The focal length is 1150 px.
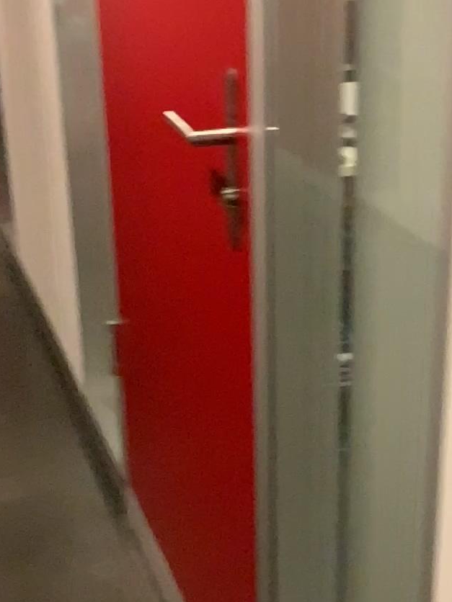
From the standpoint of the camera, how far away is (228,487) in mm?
1688

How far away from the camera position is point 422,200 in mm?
1237

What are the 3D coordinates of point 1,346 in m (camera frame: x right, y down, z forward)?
(-0.69, 0.14, 3.63)

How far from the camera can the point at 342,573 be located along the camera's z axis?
153 cm

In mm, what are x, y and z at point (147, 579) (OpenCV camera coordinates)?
(-163, 579, 2393)

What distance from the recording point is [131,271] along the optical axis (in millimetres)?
2266

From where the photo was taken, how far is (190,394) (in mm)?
1854

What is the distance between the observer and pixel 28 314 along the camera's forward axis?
3912mm

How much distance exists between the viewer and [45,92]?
311 cm

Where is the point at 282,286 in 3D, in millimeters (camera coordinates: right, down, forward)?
(70, -17, 1423)

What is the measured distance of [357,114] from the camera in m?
1.31

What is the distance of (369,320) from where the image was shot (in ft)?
4.44
